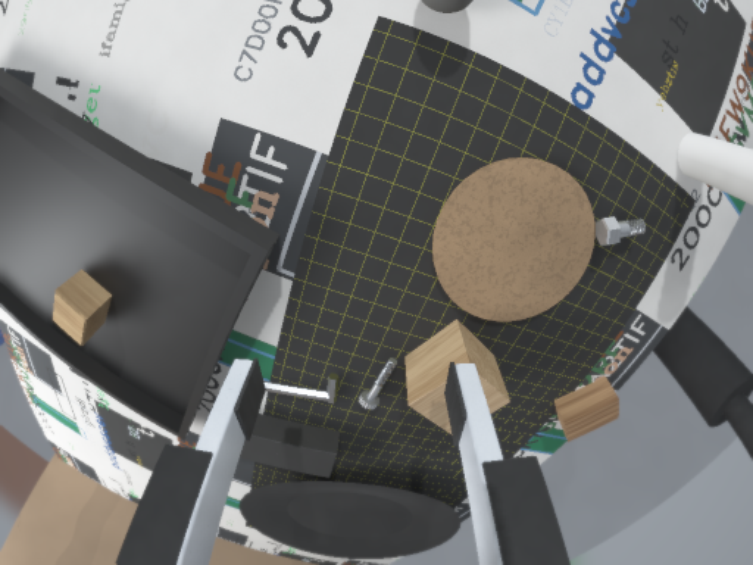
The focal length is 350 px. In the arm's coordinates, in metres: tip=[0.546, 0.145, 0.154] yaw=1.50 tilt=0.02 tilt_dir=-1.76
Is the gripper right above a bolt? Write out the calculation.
Bolt: at (369, 396)
Spot straight below the gripper: (362, 293)
Offset right in the image ≈ 0.005 m
Offset up in the image ≈ -0.079 m
Image right, in the arm's axes = (cos(yaw), sin(yaw)) = (cos(1.50), sin(1.50)) = (0.071, 0.997)
Image up, in the arm's axes = (-sin(yaw), cos(yaw)) = (-0.997, 0.071)
Move = offset right × image right + offset up × image up = 0.005 × (0.071, 0.997) + (-0.079) × (-0.997, 0.071) = (0.079, -0.001) m
New position = tip + move = (0.546, 0.145) + (0.079, -0.001) = (0.625, 0.144) m
Distance to move = √(0.079² + (-0.001)²) = 0.079 m
Lined up (within 0.02 m)? 0.079 ≥ 0.02, so no
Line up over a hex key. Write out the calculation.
Hex key: at (308, 392)
Spot straight below the gripper: (362, 293)
Offset right in the image ≈ -0.040 m
Offset up in the image ≈ -0.082 m
Image right, in the arm's axes = (cos(yaw), sin(yaw)) = (cos(1.50), sin(1.50)) = (0.071, 0.997)
Image up, in the arm's axes = (-sin(yaw), cos(yaw)) = (-0.997, 0.071)
Move = offset right × image right + offset up × image up = -0.040 × (0.071, 0.997) + (-0.082) × (-0.997, 0.071) = (0.079, -0.046) m
New position = tip + move = (0.546, 0.145) + (0.079, -0.046) = (0.625, 0.099) m
Distance to move = √(0.079² + (-0.046)²) = 0.091 m
Lined up already (within 0.02 m)? 0.091 ≥ 0.02, so no
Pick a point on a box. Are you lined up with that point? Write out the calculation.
Box: at (291, 446)
Spot straight below the gripper: (362, 293)
Offset right in the image ≈ -0.056 m
Offset up in the image ≈ -0.127 m
Image right, in the arm's axes = (cos(yaw), sin(yaw)) = (cos(1.50), sin(1.50)) = (0.071, 0.997)
Image up, in the arm's axes = (-sin(yaw), cos(yaw)) = (-0.997, 0.071)
Move = offset right × image right + offset up × image up = -0.056 × (0.071, 0.997) + (-0.127) × (-0.997, 0.071) = (0.123, -0.065) m
New position = tip + move = (0.546, 0.145) + (0.123, -0.065) = (0.669, 0.080) m
Distance to move = √(0.123² + (-0.065)²) = 0.139 m
Lined up (within 0.02 m)? 0.139 ≥ 0.02, so no
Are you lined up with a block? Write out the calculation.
Block: at (434, 371)
Spot straight below the gripper: (362, 293)
Offset right in the image ≈ 0.043 m
Offset up in the image ≈ -0.033 m
Image right, in the arm's axes = (cos(yaw), sin(yaw)) = (cos(1.50), sin(1.50)) = (0.071, 0.997)
Image up, in the arm's axes = (-sin(yaw), cos(yaw)) = (-0.997, 0.071)
Move = offset right × image right + offset up × image up = 0.043 × (0.071, 0.997) + (-0.033) × (-0.997, 0.071) = (0.036, 0.041) m
New position = tip + move = (0.546, 0.145) + (0.036, 0.041) = (0.582, 0.186) m
Distance to move = √(0.036² + 0.041²) = 0.055 m
Lined up (within 0.02 m)? 0.055 ≥ 0.02, so no
